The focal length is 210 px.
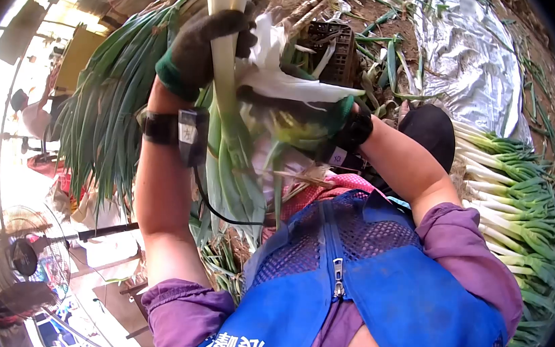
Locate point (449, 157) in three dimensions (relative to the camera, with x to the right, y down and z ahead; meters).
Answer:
(0.394, -0.044, 0.351)

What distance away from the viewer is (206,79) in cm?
22.5

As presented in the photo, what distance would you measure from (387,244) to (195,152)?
0.24 meters

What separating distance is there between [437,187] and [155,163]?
384mm

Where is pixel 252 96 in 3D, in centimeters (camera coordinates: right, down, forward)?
(-3.2, -9.9, 25.2)

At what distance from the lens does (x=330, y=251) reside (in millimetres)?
211

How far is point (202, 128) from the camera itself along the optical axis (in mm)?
211

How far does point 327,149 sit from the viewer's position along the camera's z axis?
0.28 m

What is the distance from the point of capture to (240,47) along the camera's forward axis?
0.726ft

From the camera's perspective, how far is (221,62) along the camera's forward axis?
202 mm

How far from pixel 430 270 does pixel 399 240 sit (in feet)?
0.21

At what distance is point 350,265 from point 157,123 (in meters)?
0.27

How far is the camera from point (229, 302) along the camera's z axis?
209 millimetres

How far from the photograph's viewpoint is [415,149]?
0.809 ft

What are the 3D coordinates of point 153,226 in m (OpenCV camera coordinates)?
(-0.167, 0.069, 0.237)

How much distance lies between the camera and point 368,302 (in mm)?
145
